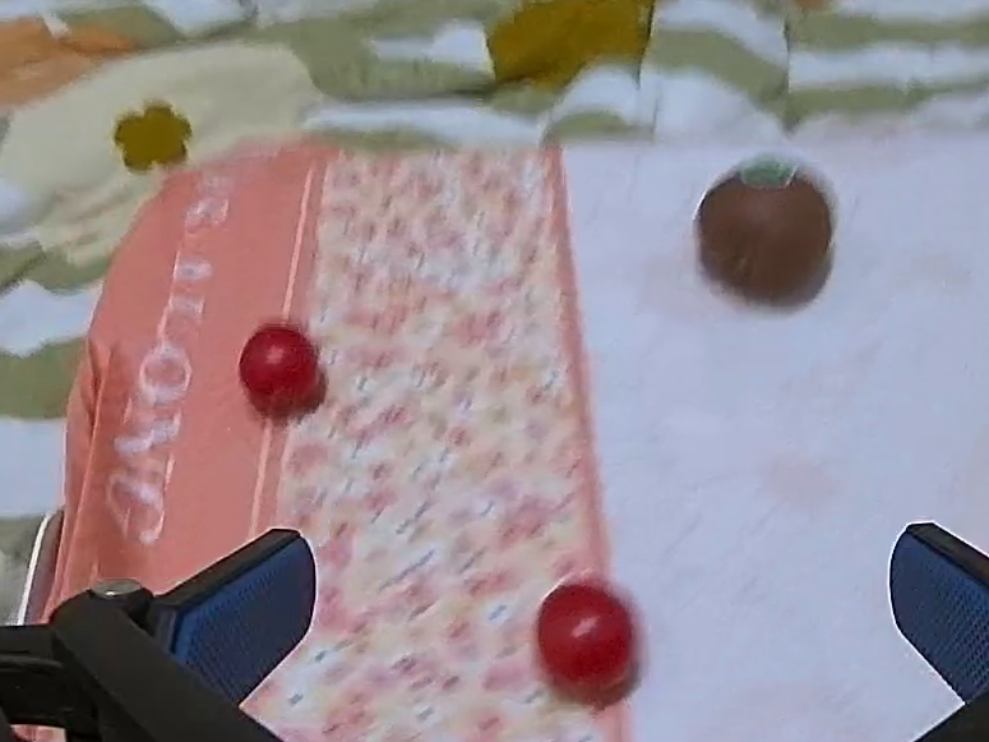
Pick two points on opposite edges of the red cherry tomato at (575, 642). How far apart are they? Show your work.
Physical size: about 2.8 cm
Endpoints: (536, 642), (637, 642)
Size in the image = 637 - 536 = 101 px
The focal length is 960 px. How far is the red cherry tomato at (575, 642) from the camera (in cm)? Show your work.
Distance from the camera = focal length * physical size / size in the image = 960 * 2.8 / 101 = 26.6 cm
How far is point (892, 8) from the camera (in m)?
0.941
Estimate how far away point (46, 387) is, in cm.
57.5
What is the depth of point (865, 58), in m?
0.876
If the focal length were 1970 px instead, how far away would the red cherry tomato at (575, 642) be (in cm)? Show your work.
Distance from the camera = focal length * physical size / size in the image = 1970 * 2.8 / 101 = 54.6 cm
